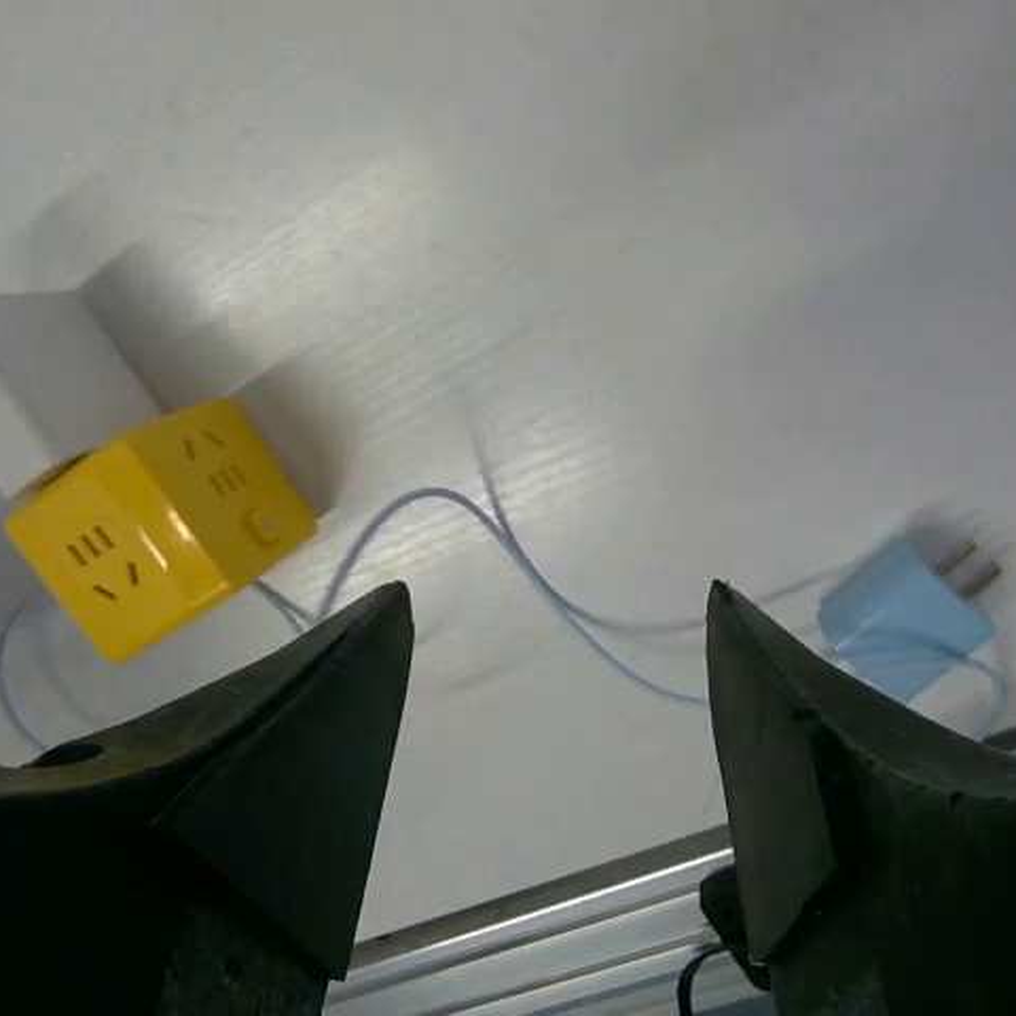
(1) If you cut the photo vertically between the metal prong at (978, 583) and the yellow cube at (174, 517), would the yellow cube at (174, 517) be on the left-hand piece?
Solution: yes
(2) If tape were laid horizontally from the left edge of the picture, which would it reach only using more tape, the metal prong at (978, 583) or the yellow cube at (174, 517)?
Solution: the metal prong
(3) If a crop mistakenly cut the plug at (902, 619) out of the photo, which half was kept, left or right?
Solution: left
